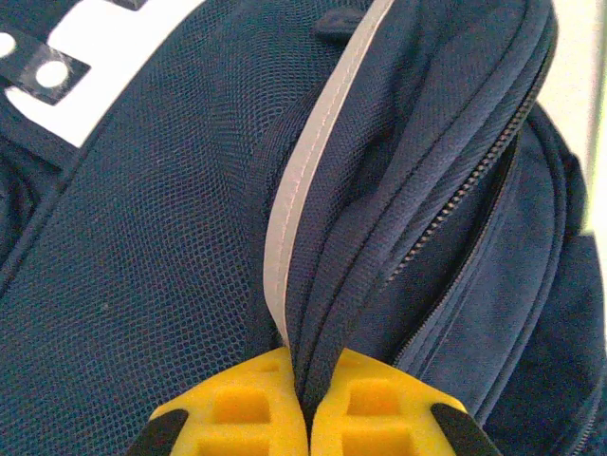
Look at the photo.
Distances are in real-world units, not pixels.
- Euclidean point [350, 389]–point [364, 178]: 4.6 centimeters
- Euclidean point [487, 75]–point [268, 91]: 8.9 centimeters
- Euclidean point [581, 135]–point [302, 215]: 25.3 centimeters
- range to point [268, 91]: 14.4 centimeters
- range to point [441, 114]: 7.5 centimeters
